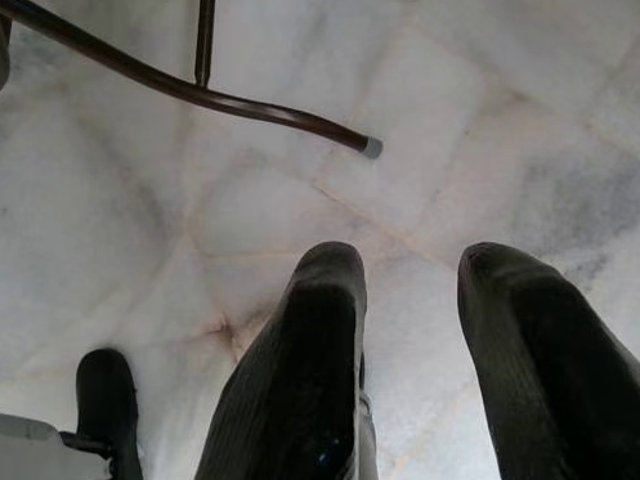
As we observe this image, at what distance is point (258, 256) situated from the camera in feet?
2.265

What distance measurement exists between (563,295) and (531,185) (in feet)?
2.146

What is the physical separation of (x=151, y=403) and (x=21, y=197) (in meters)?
0.350

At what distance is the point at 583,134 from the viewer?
0.676 meters

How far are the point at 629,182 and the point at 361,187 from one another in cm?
34.7

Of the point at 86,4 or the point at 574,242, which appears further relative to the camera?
the point at 86,4

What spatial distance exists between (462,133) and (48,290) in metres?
0.601

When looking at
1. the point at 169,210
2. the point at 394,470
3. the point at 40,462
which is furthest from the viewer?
the point at 169,210

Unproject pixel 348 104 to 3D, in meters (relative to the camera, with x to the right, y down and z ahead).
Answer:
(0.040, -0.186, 0.714)

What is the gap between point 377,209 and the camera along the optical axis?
685mm

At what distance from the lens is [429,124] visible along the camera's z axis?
69.8 cm

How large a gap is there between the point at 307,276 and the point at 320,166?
0.632 m

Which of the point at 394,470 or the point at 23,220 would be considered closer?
the point at 394,470

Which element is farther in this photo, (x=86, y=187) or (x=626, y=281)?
(x=86, y=187)

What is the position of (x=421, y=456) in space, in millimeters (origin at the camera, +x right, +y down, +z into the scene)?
(122, 259, 627)

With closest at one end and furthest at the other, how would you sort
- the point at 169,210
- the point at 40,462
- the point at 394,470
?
1. the point at 40,462
2. the point at 394,470
3. the point at 169,210

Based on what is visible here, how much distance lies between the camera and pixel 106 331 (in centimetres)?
69.6

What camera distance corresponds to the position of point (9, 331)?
0.715 metres

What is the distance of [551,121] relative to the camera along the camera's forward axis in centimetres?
68.3

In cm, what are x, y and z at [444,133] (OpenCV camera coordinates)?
(16.9, -14.4, 69.4)

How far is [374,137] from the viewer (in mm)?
703

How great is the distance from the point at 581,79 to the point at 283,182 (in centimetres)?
42.9

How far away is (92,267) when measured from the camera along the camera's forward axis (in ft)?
2.346
